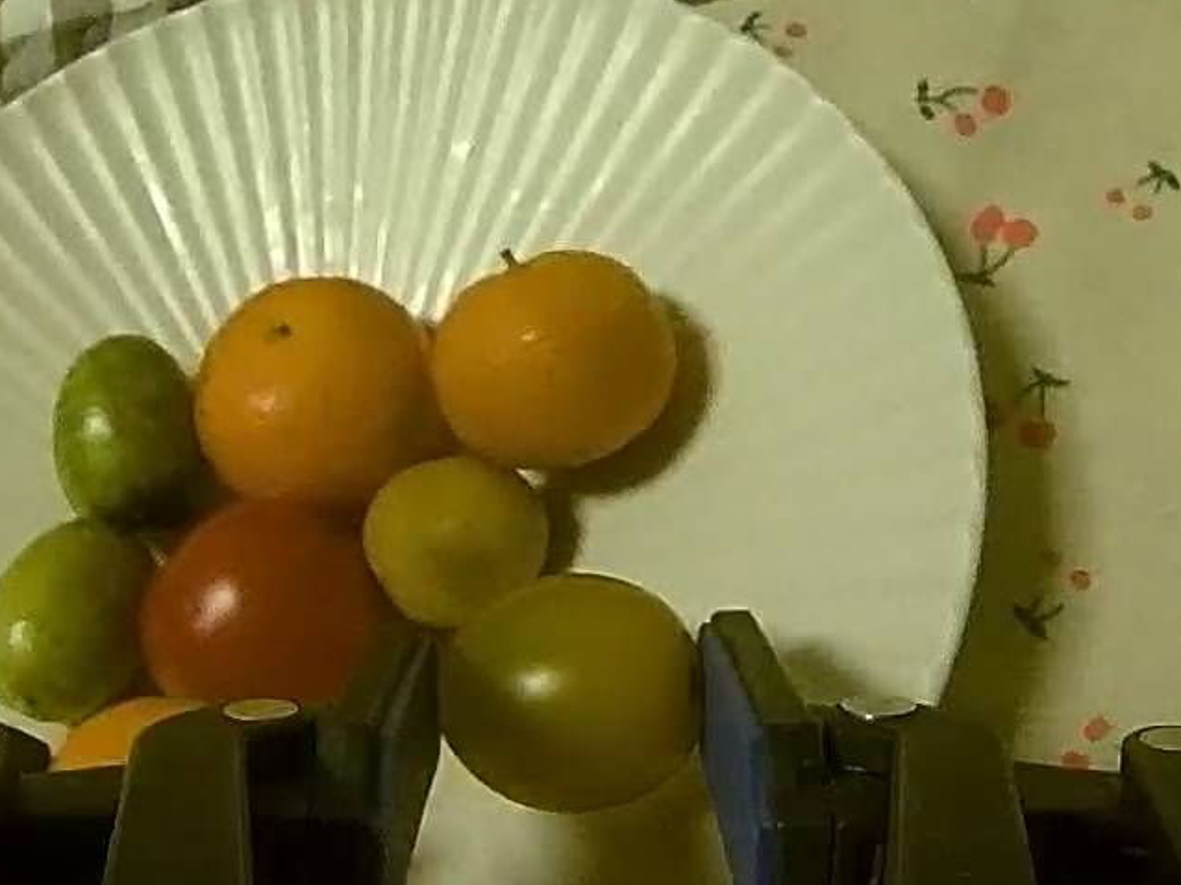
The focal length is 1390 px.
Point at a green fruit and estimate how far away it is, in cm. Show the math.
Position in the image: (132, 461)
Endpoints: (104, 340), (142, 525)
Size in the image = √((142 - 104)² + (525 - 340)²) = 189 px
Physical size ≈ 3.2 cm
Distance = focal length × physical size / size in the image = 1390 × 3.2 / 189 = 23.5 cm
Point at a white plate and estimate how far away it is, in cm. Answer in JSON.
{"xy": [421, 119], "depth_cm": 25.3}
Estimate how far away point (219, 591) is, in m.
0.20
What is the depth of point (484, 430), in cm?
20.4
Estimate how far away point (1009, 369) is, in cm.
22.6
